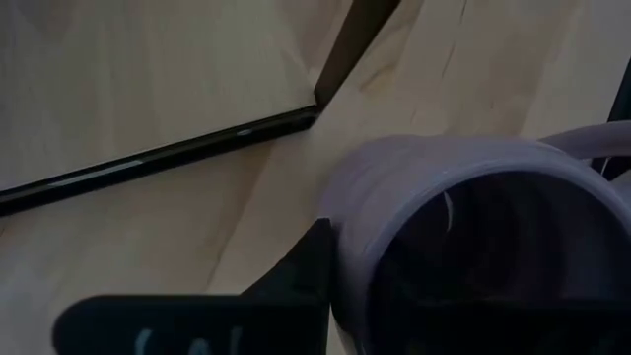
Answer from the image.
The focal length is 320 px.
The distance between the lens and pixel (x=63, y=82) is 122 millimeters.
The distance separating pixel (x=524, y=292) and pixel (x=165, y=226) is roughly 170 millimeters.
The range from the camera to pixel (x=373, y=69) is 195 millimeters.
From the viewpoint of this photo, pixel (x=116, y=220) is 165 millimeters away.
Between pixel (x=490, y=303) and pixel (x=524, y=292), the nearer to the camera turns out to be pixel (x=490, y=303).
